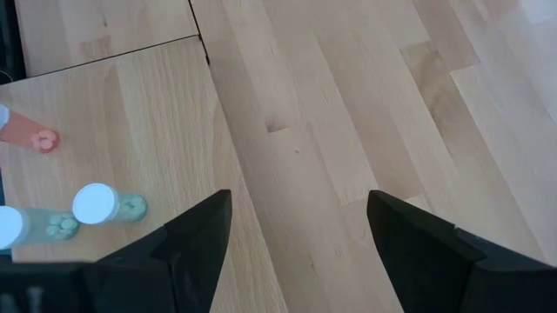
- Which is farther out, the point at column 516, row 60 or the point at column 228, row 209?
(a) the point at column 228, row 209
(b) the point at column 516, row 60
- b
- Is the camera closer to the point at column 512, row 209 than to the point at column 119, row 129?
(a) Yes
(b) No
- b
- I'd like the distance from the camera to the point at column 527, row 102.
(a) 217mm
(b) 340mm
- b
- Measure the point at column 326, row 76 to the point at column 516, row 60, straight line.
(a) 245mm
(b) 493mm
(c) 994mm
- a
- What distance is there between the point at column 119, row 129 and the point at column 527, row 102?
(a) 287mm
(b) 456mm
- b
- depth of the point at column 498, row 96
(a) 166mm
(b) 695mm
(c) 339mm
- c
